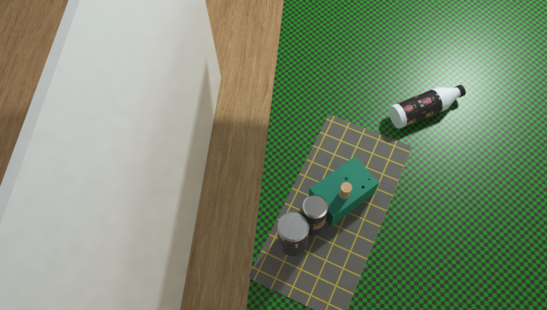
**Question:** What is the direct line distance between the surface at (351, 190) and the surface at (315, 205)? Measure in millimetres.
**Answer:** Roughly 92 millimetres

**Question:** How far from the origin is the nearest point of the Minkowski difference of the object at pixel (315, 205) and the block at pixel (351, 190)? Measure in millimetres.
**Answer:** Roughly 6 millimetres

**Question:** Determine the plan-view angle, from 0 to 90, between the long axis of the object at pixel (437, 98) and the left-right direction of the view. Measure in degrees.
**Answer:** Roughly 23°

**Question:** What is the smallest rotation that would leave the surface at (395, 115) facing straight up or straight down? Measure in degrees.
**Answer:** Roughly 89°

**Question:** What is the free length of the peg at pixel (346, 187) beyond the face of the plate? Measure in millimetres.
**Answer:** Roughly 40 millimetres

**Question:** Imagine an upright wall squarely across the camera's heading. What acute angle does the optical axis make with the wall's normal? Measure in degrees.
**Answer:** Roughly 64°

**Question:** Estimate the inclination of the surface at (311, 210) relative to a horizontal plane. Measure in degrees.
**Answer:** Roughly 1°

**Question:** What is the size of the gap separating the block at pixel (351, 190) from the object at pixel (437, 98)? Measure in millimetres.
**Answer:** Roughly 159 millimetres

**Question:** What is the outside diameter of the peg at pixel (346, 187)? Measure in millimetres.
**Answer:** Roughly 25 millimetres

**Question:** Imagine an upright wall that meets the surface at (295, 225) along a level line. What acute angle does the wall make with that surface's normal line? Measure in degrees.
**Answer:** Roughly 0°

